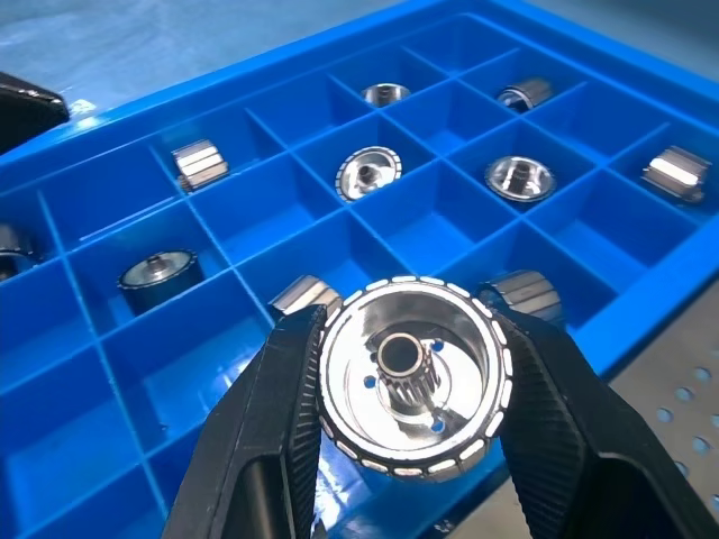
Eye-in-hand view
Is pixel 119,371 in front of pixel 403,436, as seen from the camera? (Y/N)
N
How far back from the lens is pixel 336,200? Answer in cm. Roughly is fine. Leave out the unit.
21
Guess how far pixel 57,411 is from the lens. Answer in cm. Roughly is fine. Leave out the unit.
17
Which is nearer in depth, pixel 167,226 or pixel 534,72?
pixel 167,226
what is distance of pixel 55,420 to the camera
Answer in cm. Roughly is fine. Leave out the unit.
17
